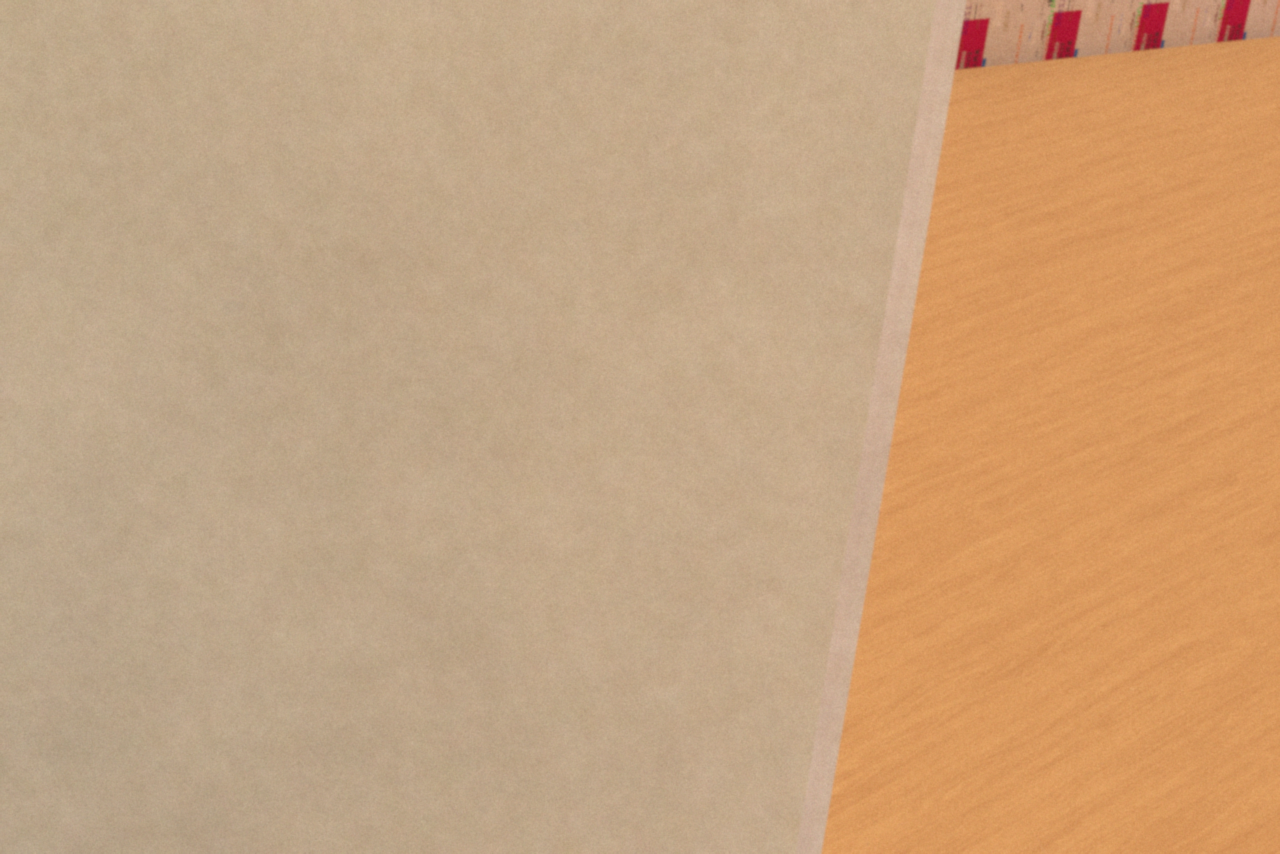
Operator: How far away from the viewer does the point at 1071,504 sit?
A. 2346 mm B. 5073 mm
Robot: A.
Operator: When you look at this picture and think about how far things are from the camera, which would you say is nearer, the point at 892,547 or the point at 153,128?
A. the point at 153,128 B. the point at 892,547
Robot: A.
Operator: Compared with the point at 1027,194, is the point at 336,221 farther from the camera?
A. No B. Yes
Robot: A.
